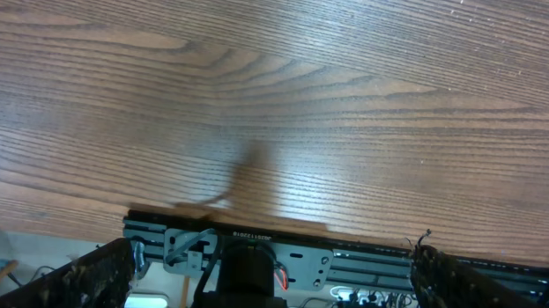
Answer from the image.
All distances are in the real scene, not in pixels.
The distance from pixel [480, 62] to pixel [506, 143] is 10cm.
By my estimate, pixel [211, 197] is 34cm from the camera.
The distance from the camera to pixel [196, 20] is 27cm.
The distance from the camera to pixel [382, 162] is 32cm.
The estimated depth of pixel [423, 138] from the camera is 31cm.
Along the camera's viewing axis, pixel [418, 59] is 28cm out.
